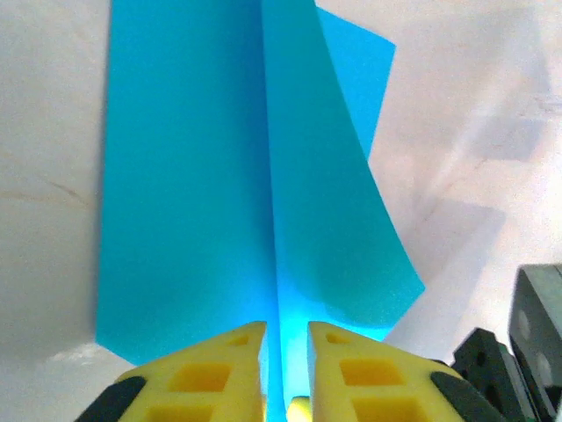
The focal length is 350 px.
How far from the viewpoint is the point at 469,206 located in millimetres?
234

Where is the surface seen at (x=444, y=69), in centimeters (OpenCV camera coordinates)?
(7.8, -6.7, 16.4)

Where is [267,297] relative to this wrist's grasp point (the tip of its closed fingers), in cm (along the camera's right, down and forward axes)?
(-0.7, -0.3, 3.2)

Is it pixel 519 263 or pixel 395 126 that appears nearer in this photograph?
pixel 395 126

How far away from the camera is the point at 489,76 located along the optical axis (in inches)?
7.77

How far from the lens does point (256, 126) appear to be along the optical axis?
104 mm

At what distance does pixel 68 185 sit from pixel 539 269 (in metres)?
0.155

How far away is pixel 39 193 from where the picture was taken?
0.240 ft

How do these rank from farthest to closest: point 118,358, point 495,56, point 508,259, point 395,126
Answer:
1. point 508,259
2. point 495,56
3. point 395,126
4. point 118,358

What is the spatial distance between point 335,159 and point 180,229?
57 mm

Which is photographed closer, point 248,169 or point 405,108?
point 248,169

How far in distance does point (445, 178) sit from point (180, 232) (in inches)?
6.32

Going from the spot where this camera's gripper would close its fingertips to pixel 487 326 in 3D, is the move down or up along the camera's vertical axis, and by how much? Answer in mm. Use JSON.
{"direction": "down", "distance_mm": 90}

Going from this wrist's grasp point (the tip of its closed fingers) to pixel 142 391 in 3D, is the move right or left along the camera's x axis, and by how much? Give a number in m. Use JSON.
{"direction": "left", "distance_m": 0.025}

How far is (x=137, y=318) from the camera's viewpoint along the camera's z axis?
0.316ft

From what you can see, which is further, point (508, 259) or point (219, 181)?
point (508, 259)

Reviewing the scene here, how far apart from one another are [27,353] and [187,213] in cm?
5.0

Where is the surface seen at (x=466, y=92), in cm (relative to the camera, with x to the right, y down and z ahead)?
(10.0, -6.4, 18.5)

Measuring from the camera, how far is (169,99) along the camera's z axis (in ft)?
0.280

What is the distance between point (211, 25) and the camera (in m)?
0.087

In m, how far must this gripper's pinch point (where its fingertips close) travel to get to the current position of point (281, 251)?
0.037

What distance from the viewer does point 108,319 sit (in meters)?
0.091

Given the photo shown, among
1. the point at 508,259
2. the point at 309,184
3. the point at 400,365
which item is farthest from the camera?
the point at 508,259

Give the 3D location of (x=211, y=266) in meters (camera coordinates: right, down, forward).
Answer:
(-0.022, 0.017, 0.107)

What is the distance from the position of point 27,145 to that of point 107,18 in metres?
0.031

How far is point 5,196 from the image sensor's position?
70 millimetres
